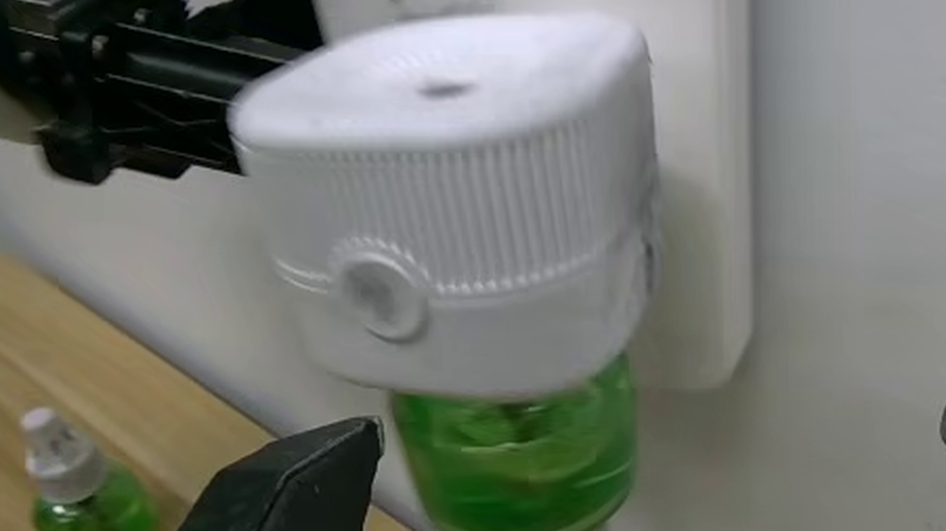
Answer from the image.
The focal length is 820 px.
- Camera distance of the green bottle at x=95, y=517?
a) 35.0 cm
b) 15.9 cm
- a) 35.0 cm
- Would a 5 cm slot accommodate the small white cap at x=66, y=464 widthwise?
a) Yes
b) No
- a) Yes
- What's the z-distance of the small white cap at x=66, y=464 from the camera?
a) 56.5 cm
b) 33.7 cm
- b) 33.7 cm
